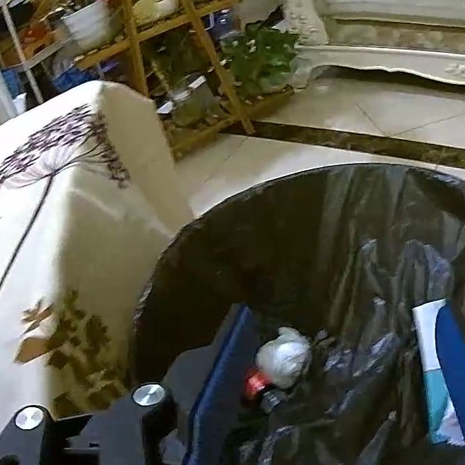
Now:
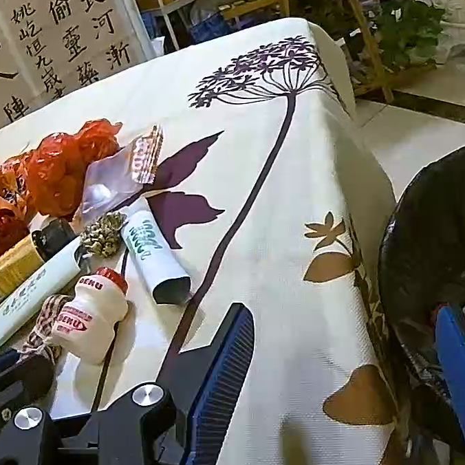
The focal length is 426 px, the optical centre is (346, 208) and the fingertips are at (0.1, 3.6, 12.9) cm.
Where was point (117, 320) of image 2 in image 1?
out of view
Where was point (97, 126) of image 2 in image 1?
out of view
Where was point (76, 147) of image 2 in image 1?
out of view
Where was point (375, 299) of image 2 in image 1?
[101, 368]
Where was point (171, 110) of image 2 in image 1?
out of view
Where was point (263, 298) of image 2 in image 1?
out of view
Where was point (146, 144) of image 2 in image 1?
out of view
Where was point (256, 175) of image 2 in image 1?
[7, 263]
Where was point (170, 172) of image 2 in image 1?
out of view
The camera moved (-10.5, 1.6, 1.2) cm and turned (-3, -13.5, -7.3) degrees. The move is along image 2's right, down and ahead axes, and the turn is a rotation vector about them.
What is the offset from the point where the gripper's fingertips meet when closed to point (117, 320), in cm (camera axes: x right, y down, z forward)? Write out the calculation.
Match in image 1: out of view, so can't triangulate
Estimated depth ≈ 16.1 cm
Right of the camera ≈ -9.9 cm
Down from the camera ≈ 4.9 cm
Offset = (right, down, depth) - fingertips = (-9.9, 4.9, 16.1) - (0.1, 3.6, 12.9) = (-10.0, 1.3, 3.2) cm
Between the fingers? no
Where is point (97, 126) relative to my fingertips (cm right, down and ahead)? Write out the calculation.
Match in image 1: out of view, so can't triangulate
Estimated depth ≈ 25.3 cm
Right of the camera ≈ -17.1 cm
Down from the camera ≈ -5.6 cm
Offset = (right, down, depth) - fingertips = (-17.1, -5.6, 25.3) - (0.1, 3.6, 12.9) = (-17.2, -9.2, 12.4) cm
Between the fingers? no
